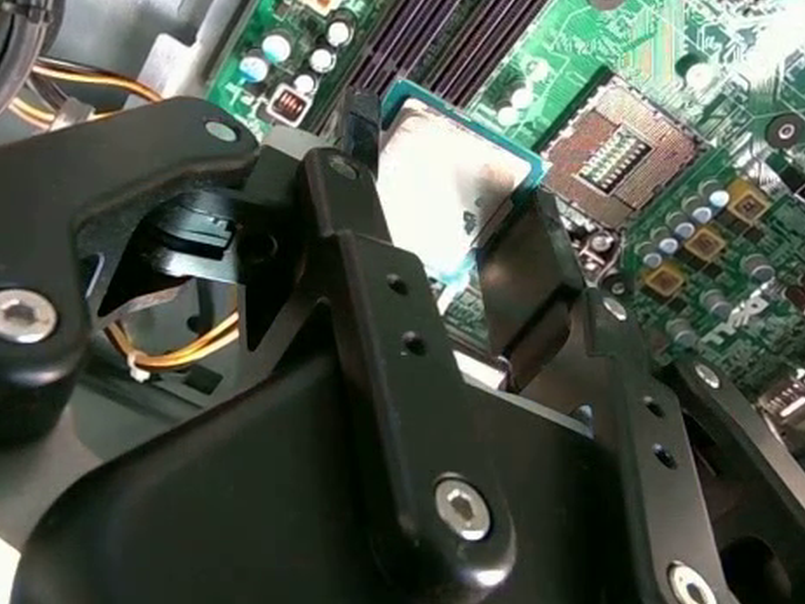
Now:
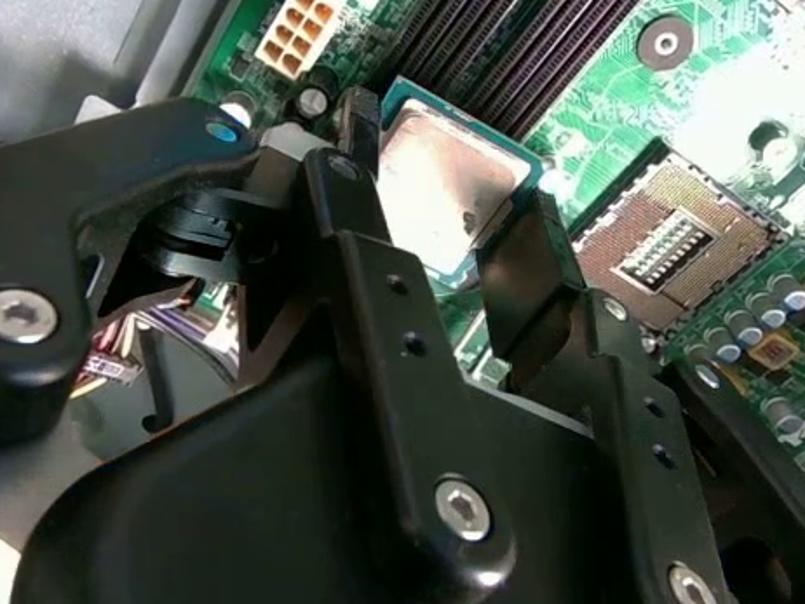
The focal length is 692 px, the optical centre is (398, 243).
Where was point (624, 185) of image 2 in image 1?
[580, 104]
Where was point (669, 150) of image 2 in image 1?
[614, 74]
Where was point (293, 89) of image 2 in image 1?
[322, 26]
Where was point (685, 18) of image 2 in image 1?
out of view
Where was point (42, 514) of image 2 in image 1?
on the gripper
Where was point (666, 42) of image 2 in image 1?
out of view
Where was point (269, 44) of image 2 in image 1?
out of view
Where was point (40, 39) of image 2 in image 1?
out of view
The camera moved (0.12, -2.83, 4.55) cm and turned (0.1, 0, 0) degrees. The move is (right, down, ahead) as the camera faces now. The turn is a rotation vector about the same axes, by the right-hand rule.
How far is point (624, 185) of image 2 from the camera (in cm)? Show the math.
Same point in image 1: (580, 104)
Lens distortion: small
Corrected for the turn = (580, 104) rotated by (-0.1, 0, 0) degrees = (580, 105)
Disparity in y = 105 - 185 = -80 px
Pixels from centre = 105 - 243 = -138 px
Depth = (focal length × move down - pixels from centre × move ahead) / disparity = (692 × (-2.83) - (-138) × 4.55) / (-80) = (-1958.36 - (-627.9)) / (-80) = -1330.46 / (-80) = 16.6 cm
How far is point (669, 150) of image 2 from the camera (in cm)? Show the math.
Same point in image 1: (614, 74)
Lens distortion: small
Corrected for the turn = (614, 74) rotated by (-0.1, 0, 0) degrees = (614, 75)
Disparity in y = 75 - 150 = -75 px
Pixels from centre = 75 - 243 = -168 px
Depth = (focal length × move down - pixels from centre × move ahead) / disparity = (692 × (-2.83) - (-168) × 4.55) / (-75) = (-1958.36 - (-764.4)) / (-75) = -1193.96 / (-75) = 15.9 cm
